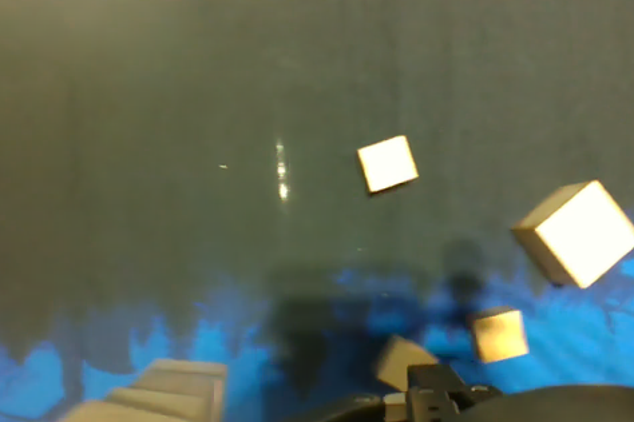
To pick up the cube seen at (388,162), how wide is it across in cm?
3.3 centimeters.

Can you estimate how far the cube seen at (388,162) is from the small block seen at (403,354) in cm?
12.9 centimeters.

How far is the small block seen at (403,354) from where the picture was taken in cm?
40.3 centimeters.

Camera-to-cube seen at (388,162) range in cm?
40.1 centimeters.

